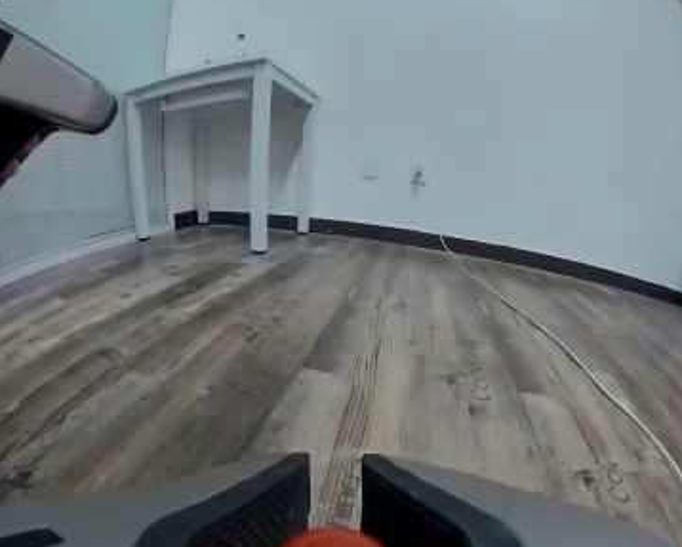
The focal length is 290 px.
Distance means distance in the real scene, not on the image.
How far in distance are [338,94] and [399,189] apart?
595mm

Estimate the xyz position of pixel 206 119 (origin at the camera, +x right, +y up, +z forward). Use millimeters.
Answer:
(-813, 970, 1611)

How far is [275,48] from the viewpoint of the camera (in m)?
1.407

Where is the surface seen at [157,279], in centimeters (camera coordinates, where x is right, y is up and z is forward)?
(-57.3, -0.5, 81.2)

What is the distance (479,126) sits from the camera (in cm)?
129.7

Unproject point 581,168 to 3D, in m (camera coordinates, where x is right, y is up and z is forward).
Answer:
(1.206, 0.564, 1.199)

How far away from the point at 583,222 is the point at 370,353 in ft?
4.883

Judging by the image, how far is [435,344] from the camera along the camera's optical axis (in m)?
0.581

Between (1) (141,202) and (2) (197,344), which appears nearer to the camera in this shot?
(2) (197,344)

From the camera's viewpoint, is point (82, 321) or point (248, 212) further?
point (248, 212)

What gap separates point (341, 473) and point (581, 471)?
341 mm

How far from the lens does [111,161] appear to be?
117.4 cm

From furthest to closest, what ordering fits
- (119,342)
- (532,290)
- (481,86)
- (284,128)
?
(284,128)
(481,86)
(532,290)
(119,342)

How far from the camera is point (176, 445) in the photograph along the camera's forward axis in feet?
0.931

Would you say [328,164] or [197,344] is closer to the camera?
[197,344]

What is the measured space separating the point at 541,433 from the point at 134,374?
659 mm

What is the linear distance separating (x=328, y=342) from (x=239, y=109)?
128.8cm

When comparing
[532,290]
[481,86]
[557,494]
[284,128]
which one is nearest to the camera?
[557,494]

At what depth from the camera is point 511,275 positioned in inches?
47.15

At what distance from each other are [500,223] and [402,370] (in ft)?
4.079

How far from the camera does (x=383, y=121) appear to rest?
1.412 metres

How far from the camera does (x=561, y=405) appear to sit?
0.409 metres

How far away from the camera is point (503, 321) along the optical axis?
28.53 inches
